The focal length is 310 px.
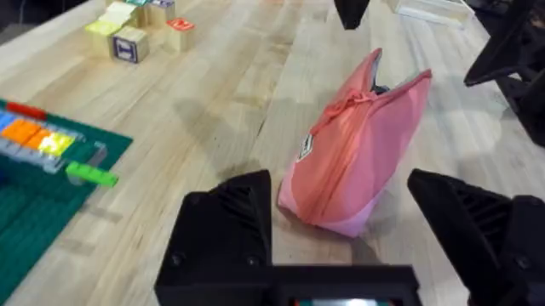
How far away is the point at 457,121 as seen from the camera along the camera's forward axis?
0.450 meters

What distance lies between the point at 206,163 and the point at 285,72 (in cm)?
21.2

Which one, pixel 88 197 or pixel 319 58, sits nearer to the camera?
pixel 88 197

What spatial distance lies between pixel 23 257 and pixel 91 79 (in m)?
0.213

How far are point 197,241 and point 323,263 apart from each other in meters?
0.176

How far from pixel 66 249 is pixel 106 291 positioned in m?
0.045

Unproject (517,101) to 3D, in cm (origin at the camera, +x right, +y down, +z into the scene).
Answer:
(41.2, -9.1, 51.7)

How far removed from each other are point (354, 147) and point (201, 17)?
39.8cm

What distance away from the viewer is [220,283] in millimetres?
87

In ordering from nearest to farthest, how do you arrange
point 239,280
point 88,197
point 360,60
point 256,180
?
point 239,280 → point 256,180 → point 88,197 → point 360,60

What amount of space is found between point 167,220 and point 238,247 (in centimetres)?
16.9

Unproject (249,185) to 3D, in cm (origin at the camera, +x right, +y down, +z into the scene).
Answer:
(-0.9, 1.3, 13.2)

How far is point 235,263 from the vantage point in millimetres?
93

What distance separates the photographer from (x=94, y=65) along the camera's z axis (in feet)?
1.209

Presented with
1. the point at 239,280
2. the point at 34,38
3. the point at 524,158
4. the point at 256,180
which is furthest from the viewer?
the point at 524,158

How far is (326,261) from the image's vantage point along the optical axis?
25.5 centimetres

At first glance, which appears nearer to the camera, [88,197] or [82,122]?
[88,197]

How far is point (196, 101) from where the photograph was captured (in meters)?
0.360

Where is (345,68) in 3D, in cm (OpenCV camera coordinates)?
(11.9, -13.9, 49.1)

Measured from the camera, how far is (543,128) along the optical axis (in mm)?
462

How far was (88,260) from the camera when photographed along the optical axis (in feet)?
0.715

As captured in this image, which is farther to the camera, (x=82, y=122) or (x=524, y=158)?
(x=524, y=158)

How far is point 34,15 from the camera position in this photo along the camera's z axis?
5.870ft
